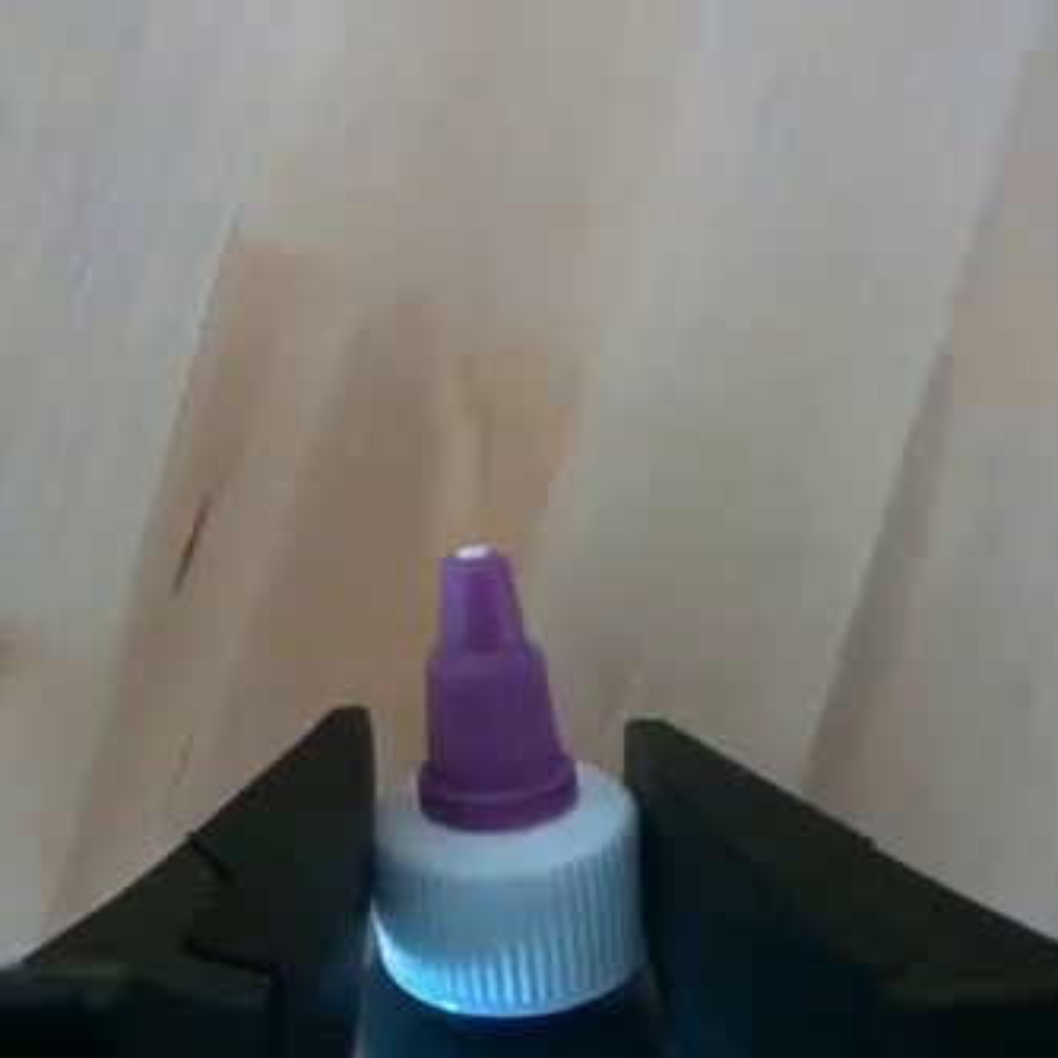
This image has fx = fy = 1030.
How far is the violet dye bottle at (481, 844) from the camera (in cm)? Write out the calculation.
True span ≈ 2.3 cm
Endpoints: (378, 844), (635, 844)
Span in pixels = 635 - 378 = 257 px
Depth = focal length · true span / span in pixels = 1030 · 2.3 / 257 = 9.2 cm
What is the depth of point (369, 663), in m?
0.119
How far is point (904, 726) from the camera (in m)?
0.133
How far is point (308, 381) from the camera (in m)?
0.114
